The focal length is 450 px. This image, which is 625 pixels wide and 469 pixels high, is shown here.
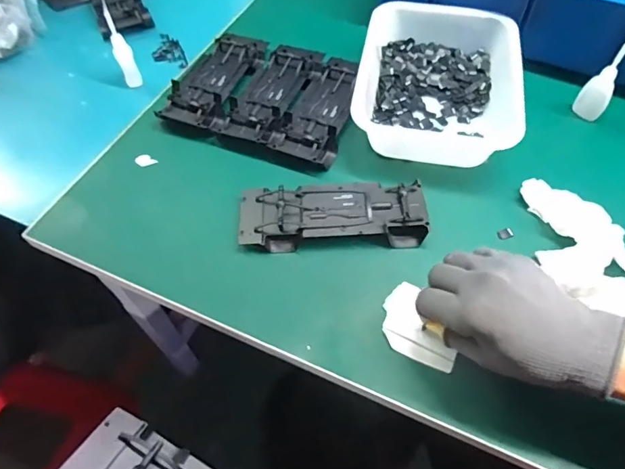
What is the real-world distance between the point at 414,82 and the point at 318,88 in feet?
0.42

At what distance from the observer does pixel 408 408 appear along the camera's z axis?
1.253 feet

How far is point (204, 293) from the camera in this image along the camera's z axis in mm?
451

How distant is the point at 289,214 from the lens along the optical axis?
47.3cm

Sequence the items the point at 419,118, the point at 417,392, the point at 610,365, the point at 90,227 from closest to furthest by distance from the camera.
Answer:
the point at 610,365 < the point at 417,392 < the point at 90,227 < the point at 419,118

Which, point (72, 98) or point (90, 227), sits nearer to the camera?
point (90, 227)

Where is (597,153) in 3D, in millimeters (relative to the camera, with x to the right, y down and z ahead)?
(354, -100, 551)

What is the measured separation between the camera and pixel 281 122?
1.780 ft

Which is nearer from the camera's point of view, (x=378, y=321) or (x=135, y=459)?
(x=135, y=459)

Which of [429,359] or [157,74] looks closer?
[429,359]

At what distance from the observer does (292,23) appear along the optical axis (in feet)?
2.34

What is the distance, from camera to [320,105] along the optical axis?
1.852 feet

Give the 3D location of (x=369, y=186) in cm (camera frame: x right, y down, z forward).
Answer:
(6.2, -5.2, 49.0)

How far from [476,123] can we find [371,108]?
5.23 inches

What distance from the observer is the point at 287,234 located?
46.7 centimetres

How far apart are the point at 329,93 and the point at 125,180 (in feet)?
0.88

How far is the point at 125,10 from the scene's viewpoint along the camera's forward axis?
2.243 feet

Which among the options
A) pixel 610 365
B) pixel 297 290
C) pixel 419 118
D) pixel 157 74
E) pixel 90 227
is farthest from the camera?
pixel 157 74

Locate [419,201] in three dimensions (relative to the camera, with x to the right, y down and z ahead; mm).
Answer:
(112, -35, 472)

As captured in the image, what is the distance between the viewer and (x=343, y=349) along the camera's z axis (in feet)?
1.35

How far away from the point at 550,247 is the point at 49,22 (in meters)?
0.78

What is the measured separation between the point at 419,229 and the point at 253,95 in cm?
27.4

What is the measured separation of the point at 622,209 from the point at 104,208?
1.969 ft
